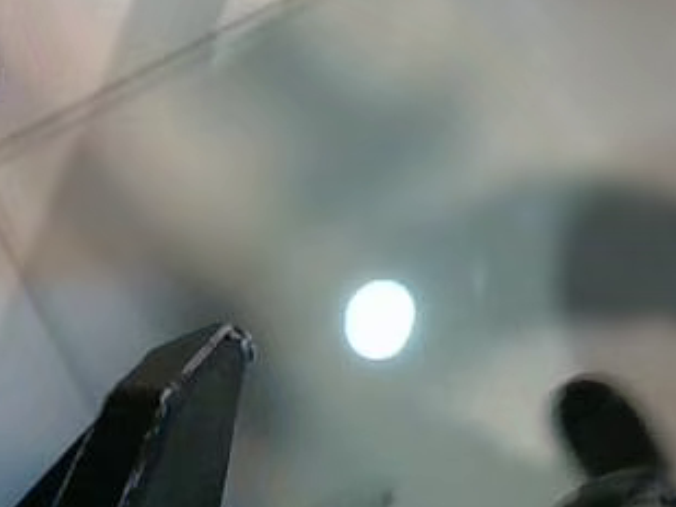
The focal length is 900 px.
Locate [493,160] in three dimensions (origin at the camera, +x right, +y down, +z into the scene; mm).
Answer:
(116, -70, 659)

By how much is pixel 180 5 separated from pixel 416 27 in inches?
6.79

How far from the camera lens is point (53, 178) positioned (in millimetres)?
707

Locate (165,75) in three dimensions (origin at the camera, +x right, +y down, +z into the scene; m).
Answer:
(-0.125, -0.132, 0.679)

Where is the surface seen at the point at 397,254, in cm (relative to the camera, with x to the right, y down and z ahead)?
(4.6, 0.1, 68.0)

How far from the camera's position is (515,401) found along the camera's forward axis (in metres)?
0.687

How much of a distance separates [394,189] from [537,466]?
0.245 m

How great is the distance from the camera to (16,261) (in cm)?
72.7

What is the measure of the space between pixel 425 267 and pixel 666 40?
24.5 cm

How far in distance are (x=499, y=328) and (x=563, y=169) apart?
0.429ft

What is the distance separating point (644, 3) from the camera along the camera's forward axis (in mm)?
627

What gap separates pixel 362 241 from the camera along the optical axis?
683mm

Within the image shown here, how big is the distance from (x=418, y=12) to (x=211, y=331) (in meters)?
0.574

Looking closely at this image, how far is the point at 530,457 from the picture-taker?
69.4 centimetres

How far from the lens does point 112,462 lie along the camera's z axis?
8.3 centimetres

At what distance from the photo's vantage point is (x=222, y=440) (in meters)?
0.106

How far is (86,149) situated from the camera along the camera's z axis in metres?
0.699

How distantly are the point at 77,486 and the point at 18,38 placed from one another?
662mm
